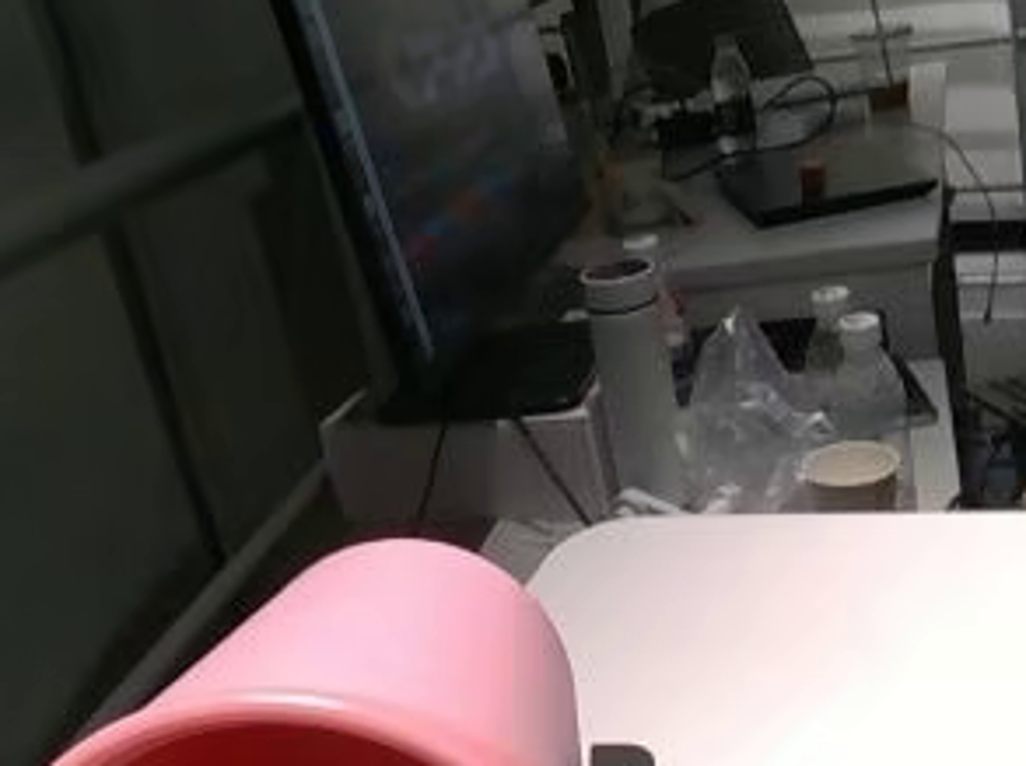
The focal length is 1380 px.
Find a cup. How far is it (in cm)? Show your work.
Position in the image: (849, 473)
Edge pixels: (800, 477), (898, 477)
Span in the image = 898 - 800 = 98 px
Real span ≈ 7.2 cm
Distance from the camera = focal length * real span / span in the image = 1380 * 7.2 / 98 = 101.4 cm
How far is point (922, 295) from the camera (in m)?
1.40
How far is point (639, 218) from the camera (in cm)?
162.9
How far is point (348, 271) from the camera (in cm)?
134.7
